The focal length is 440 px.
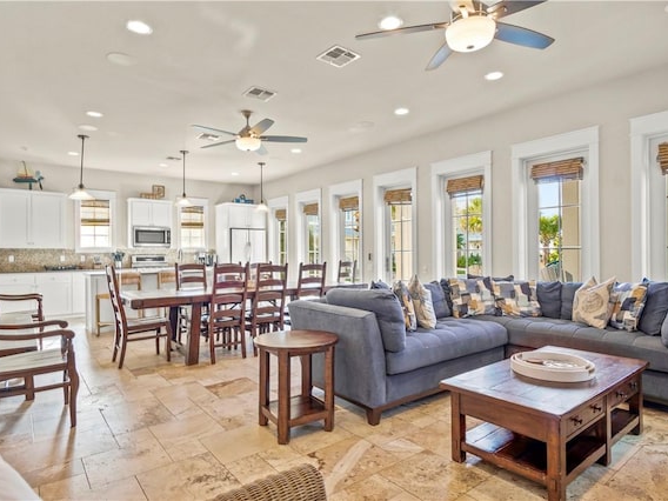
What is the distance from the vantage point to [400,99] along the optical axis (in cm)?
453

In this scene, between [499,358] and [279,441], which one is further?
[499,358]

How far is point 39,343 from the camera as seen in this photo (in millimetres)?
4382

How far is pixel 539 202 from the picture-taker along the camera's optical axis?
4.84 meters

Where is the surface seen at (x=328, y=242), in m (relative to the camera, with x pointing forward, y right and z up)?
(7.79, -0.09, 0.14)

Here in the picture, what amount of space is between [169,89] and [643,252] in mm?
4674

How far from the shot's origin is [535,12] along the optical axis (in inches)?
114

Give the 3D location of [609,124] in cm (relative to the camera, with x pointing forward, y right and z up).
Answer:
(412, 265, 122)

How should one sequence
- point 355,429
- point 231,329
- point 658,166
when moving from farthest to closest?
1. point 231,329
2. point 658,166
3. point 355,429

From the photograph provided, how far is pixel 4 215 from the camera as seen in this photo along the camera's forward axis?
7229mm

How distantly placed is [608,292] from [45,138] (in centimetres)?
688

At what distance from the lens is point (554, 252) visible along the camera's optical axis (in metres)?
4.72

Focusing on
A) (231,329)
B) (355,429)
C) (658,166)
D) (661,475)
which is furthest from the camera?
(231,329)

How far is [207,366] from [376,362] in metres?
2.24

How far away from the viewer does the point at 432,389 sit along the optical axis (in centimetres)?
333

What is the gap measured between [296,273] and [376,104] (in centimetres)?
455

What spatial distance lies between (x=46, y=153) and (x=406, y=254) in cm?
576

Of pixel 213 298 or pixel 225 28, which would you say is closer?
pixel 225 28

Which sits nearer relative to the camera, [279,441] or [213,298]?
[279,441]

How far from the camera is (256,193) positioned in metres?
10.0

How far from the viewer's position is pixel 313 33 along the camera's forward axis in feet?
10.4

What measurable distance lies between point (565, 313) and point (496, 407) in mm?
2276

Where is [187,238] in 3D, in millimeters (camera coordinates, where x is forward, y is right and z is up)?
(9259, -3080, 260)
